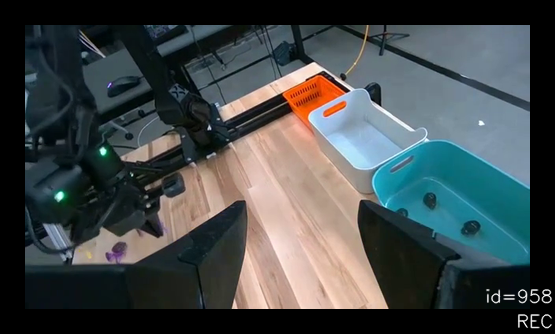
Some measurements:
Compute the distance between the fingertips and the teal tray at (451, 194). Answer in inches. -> 15.9 inches
